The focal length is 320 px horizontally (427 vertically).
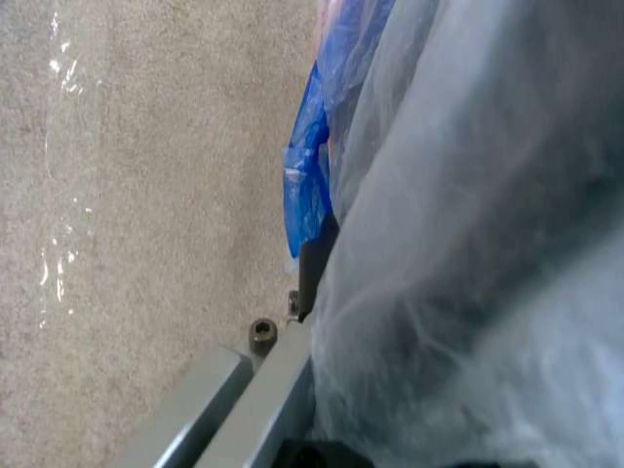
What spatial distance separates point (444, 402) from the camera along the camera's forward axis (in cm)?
6.6

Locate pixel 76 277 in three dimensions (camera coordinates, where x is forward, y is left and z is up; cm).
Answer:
(30.9, 23.1, -3.2)

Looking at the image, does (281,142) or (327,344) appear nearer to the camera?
(327,344)

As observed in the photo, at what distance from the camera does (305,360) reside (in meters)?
0.082

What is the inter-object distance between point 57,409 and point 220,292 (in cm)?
18.3

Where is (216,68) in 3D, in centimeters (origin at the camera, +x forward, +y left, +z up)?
(31.6, 9.5, 12.4)

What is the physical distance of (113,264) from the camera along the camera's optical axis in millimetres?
316

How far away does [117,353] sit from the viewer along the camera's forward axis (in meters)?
0.329

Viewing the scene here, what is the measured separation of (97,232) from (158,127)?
0.098 m

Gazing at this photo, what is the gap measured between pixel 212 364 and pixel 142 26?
30.2 cm

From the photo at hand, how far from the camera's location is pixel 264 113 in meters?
0.335

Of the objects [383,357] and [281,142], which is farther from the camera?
[281,142]

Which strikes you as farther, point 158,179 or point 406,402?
point 158,179

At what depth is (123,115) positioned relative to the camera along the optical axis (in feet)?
0.983

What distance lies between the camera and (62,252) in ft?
0.991

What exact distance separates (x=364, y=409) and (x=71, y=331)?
13.81 inches

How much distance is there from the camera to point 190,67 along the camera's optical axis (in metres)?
0.310

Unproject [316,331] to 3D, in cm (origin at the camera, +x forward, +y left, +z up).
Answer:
(8.7, -0.2, -2.0)

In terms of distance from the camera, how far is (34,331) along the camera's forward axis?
0.305 meters

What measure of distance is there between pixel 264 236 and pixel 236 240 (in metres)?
0.031
